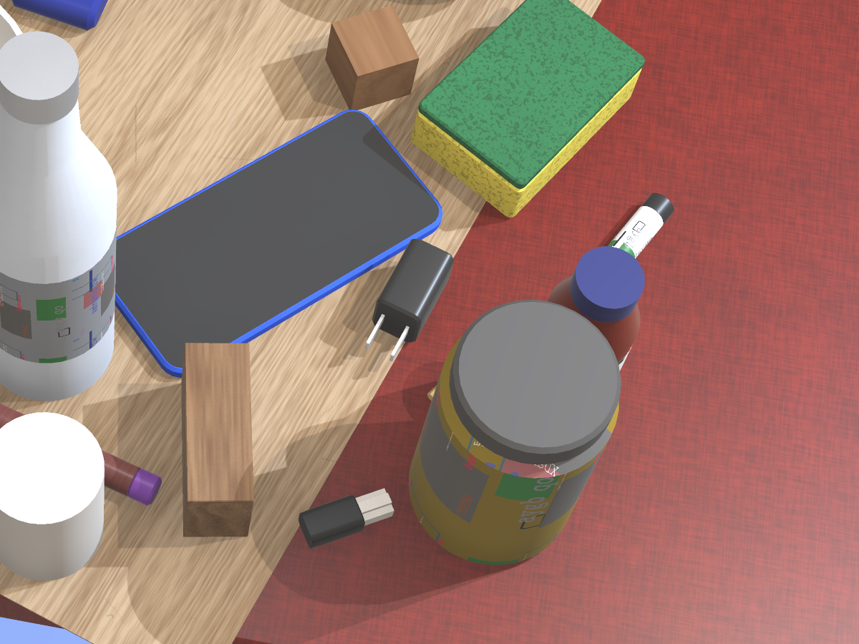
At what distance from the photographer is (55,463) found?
36.10 inches

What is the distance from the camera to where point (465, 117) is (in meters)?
1.060

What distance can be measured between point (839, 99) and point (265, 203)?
1.009 ft

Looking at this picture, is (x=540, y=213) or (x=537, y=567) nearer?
(x=537, y=567)

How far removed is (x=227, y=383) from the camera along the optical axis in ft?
3.186

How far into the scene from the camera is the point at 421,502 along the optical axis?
98.0 centimetres

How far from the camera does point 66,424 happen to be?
92.5 cm

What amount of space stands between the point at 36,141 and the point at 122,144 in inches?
9.37

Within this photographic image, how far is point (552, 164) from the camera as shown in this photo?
42.08 inches

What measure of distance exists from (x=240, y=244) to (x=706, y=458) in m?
0.241

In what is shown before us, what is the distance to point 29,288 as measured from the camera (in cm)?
90.4

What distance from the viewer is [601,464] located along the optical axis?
3.368ft

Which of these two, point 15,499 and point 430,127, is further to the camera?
point 430,127

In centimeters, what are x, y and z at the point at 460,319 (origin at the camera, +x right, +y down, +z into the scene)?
(1.5, -0.1, 105.1)

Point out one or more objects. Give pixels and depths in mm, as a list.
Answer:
- battery (643, 225): 1072 mm
- sponge (526, 101): 1069 mm

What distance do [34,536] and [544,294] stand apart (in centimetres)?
28.3

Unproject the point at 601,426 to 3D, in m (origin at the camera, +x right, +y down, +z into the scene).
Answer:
(0.070, 0.042, 0.894)
